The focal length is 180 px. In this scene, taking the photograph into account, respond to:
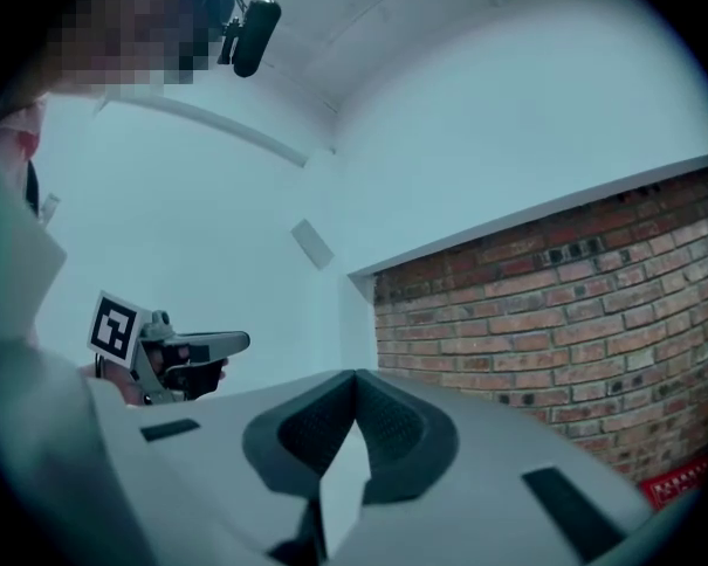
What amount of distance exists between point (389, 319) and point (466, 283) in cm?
35.4

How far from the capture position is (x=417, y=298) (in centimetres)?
68.0

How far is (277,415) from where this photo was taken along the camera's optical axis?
5.5cm

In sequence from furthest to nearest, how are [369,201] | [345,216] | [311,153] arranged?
[311,153], [345,216], [369,201]

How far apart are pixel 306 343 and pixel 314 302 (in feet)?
0.62

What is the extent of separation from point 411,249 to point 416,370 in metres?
0.46

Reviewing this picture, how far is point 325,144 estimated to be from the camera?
1.04 meters

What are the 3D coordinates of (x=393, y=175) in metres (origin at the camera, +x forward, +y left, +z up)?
(0.650, -0.163, 0.441)

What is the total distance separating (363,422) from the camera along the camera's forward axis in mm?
88

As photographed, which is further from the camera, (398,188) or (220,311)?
(398,188)

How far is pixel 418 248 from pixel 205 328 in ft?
2.50

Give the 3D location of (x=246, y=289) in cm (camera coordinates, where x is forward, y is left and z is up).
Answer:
(61.2, 41.0, -2.5)

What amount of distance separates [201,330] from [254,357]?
20.7 cm

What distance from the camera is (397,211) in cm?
62.0

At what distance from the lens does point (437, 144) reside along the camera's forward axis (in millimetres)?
518

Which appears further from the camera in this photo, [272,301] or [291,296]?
[291,296]

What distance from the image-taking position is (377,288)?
838mm

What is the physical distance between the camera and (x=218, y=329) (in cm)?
51.2

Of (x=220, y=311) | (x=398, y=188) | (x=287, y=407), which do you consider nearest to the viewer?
(x=287, y=407)

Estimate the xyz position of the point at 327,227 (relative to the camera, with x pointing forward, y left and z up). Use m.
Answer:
(0.770, 0.122, 0.251)

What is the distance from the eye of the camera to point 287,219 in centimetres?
80.4

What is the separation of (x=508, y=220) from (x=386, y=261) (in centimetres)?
42.2

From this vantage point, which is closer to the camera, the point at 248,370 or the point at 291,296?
the point at 248,370
